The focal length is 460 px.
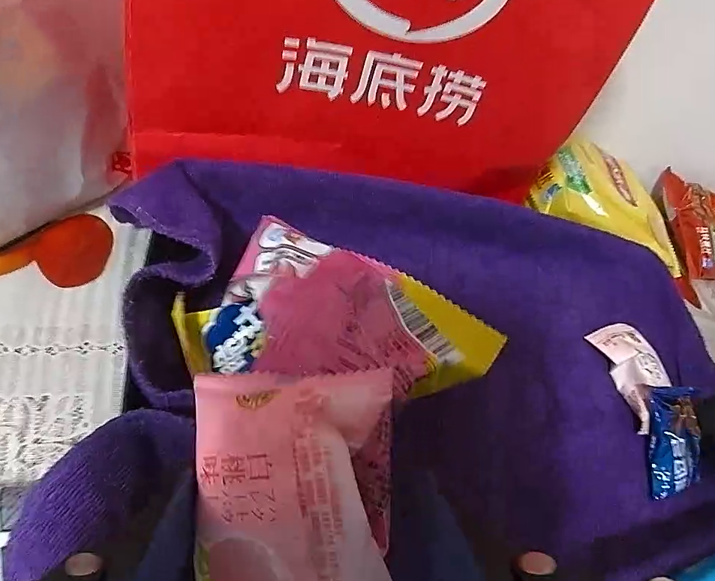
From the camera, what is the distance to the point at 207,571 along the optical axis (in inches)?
3.64

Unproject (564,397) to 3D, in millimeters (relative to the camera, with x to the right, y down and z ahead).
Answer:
(109, 52, 218)

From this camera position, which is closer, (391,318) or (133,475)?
(133,475)

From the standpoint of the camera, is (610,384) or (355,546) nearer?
(355,546)

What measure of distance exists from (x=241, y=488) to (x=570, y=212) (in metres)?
0.267

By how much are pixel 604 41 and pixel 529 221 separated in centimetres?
11.5

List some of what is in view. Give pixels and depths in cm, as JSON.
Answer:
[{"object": "purple cloth", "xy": [528, 315], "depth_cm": 24.5}, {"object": "pink peach snack packet", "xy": [295, 510], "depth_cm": 9.9}, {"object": "red Hi bag", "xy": [393, 7], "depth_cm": 16.5}, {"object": "blue chocolate chip cookie packet", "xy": [671, 443], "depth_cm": 19.6}]

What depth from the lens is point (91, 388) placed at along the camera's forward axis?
0.509ft

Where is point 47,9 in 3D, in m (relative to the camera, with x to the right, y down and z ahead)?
(-0.129, -0.132, 0.142)

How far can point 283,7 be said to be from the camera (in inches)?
6.22

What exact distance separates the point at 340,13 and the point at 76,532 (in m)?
0.200

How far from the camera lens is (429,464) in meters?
0.173

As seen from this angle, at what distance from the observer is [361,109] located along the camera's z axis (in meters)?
0.202

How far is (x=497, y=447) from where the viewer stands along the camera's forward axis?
0.615 feet

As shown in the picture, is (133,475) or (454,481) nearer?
(133,475)

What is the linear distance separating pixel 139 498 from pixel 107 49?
215 millimetres

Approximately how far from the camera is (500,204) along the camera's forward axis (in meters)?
0.249

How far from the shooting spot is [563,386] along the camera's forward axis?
0.223 m
